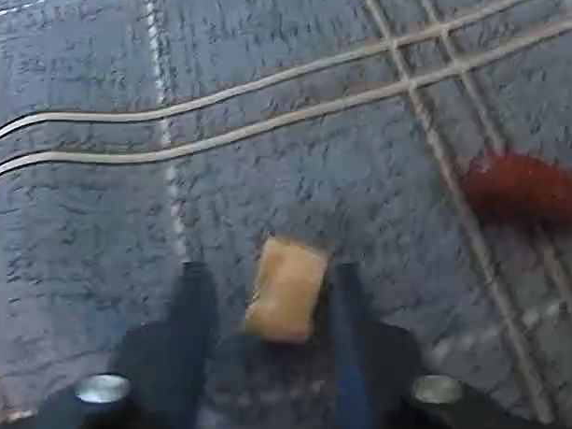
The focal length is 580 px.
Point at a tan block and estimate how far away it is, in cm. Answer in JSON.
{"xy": [287, 291], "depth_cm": 11.1}
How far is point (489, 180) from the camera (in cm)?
12.4
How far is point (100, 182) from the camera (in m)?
0.16
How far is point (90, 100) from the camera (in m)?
0.18
